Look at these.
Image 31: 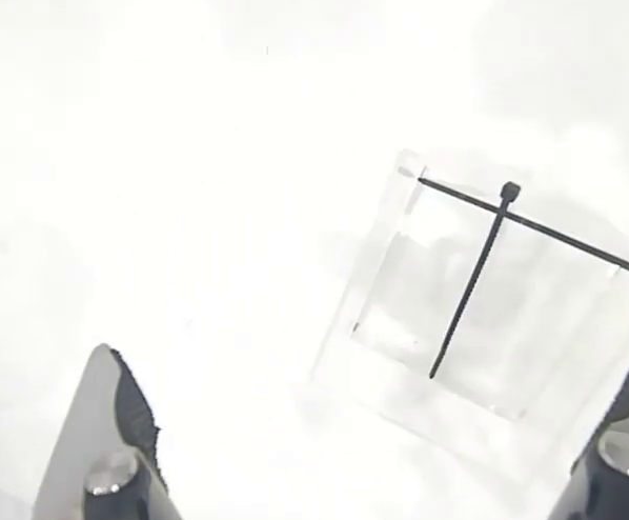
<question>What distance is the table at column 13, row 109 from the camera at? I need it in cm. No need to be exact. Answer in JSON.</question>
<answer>{"estimate_cm": 26}</answer>
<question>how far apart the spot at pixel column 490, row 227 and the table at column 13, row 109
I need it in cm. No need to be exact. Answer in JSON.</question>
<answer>{"estimate_cm": 23}</answer>
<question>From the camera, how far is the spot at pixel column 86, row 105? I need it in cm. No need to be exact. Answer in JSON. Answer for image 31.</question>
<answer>{"estimate_cm": 24}</answer>
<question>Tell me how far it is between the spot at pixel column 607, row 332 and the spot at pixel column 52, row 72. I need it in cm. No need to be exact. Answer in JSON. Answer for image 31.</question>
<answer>{"estimate_cm": 27}</answer>
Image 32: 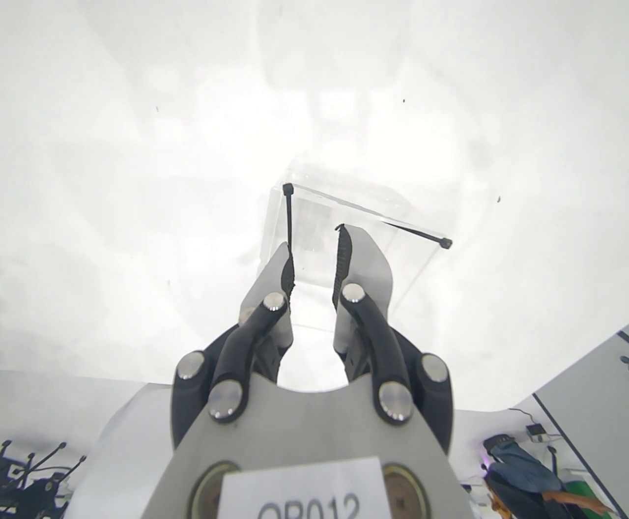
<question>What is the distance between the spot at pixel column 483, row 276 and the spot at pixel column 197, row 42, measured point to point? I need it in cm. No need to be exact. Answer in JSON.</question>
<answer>{"estimate_cm": 24}</answer>
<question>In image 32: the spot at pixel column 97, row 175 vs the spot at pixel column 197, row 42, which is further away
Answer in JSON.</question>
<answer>{"estimate": "spot at pixel column 97, row 175"}</answer>
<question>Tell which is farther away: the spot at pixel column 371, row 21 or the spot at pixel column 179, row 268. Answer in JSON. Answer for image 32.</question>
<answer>{"estimate": "spot at pixel column 179, row 268"}</answer>
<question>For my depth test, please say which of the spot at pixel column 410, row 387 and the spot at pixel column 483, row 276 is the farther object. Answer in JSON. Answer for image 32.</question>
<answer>{"estimate": "spot at pixel column 483, row 276"}</answer>
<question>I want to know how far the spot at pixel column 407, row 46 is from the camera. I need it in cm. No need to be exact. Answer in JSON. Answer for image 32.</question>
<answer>{"estimate_cm": 10}</answer>
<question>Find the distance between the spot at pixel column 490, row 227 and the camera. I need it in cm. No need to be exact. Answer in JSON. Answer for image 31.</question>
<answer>{"estimate_cm": 18}</answer>
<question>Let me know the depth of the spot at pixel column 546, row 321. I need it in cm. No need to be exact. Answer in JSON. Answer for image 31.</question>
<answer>{"estimate_cm": 18}</answer>
